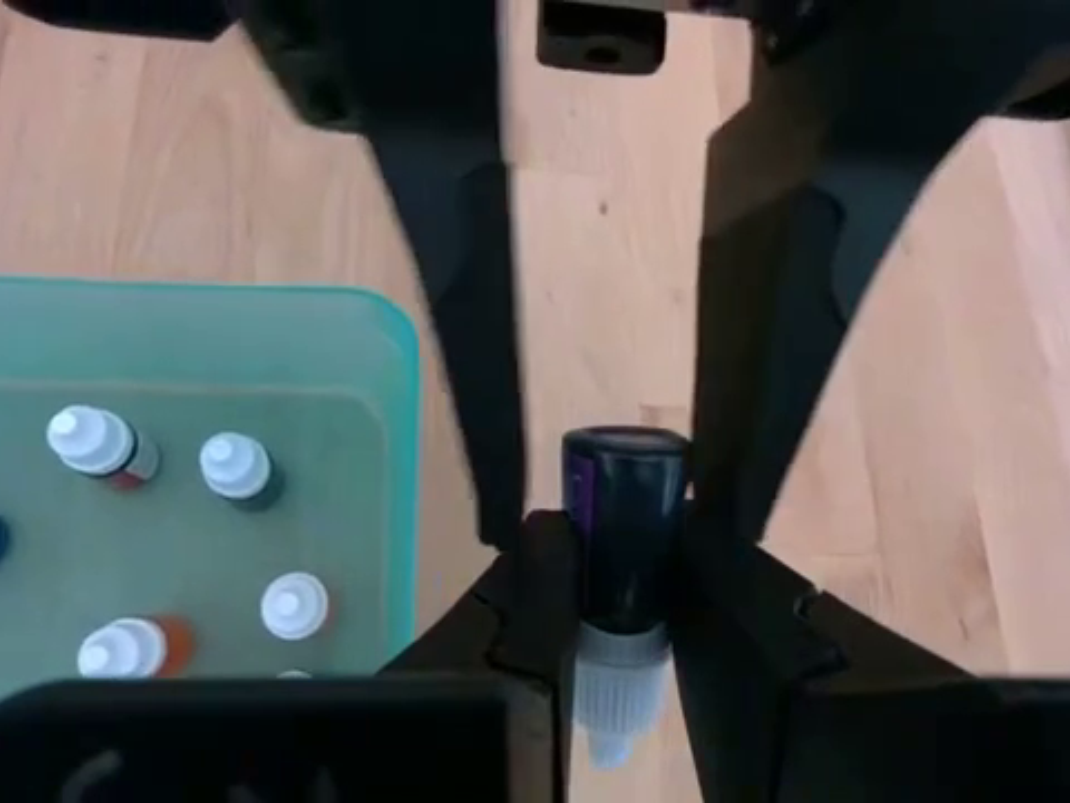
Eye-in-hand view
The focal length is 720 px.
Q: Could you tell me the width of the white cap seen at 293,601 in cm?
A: About 1.7 cm
